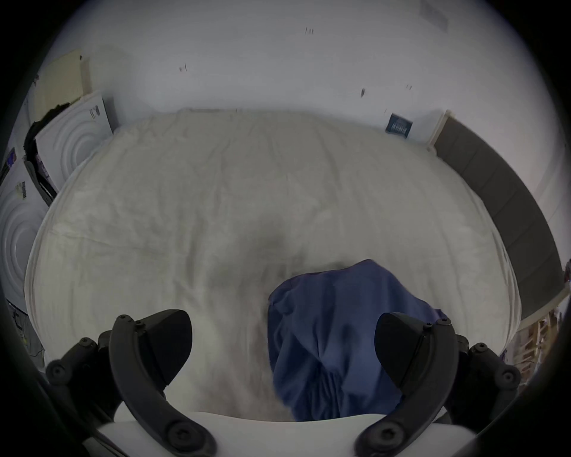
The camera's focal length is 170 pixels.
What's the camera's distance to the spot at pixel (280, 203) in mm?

about 294 mm

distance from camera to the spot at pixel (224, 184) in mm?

about 307 mm

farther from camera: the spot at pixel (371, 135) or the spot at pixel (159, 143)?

the spot at pixel (371, 135)

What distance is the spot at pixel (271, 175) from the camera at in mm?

about 338 mm

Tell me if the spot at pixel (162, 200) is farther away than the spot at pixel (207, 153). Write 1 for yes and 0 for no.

0

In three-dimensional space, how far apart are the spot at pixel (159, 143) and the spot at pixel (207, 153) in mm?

about 235 mm

